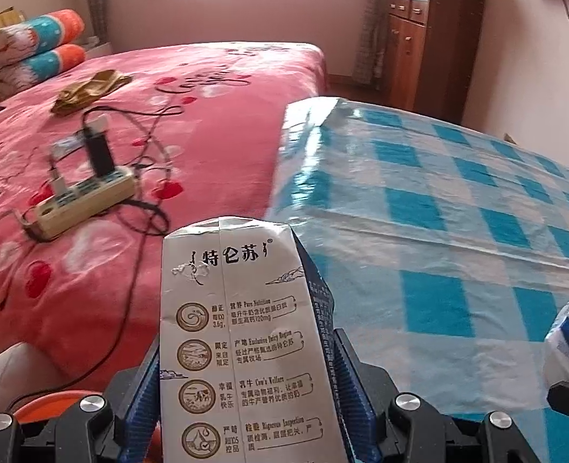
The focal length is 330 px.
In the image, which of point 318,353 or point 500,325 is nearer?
point 318,353

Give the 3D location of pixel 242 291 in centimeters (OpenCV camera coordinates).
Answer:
(-1.4, 2.0, 11.1)

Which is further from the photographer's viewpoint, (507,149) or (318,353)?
(507,149)

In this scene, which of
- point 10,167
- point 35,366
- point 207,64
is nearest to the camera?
point 35,366

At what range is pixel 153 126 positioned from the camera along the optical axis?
67.6 cm

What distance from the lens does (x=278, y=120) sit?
663 millimetres

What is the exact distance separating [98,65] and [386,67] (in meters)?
1.871

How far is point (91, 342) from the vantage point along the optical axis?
307 millimetres

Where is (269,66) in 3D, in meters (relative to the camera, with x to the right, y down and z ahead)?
(-0.040, -0.571, 1.046)

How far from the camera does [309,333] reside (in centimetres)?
10.0

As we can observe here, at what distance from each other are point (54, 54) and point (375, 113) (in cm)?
190.1

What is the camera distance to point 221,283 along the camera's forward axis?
0.113 metres

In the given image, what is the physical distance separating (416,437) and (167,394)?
0.071 meters

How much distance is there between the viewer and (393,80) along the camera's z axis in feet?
6.314

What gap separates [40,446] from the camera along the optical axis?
0.051 meters

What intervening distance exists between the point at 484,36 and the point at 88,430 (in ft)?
6.122

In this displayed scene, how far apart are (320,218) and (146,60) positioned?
1494 mm

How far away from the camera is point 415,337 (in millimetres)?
195

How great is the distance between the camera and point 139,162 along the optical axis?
1.833 ft

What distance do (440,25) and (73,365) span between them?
183.0cm

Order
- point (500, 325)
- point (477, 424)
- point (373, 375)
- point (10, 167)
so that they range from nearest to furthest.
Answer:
point (477, 424) → point (373, 375) → point (500, 325) → point (10, 167)

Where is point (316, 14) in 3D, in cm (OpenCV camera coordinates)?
(29.4, -171.7, 220.7)
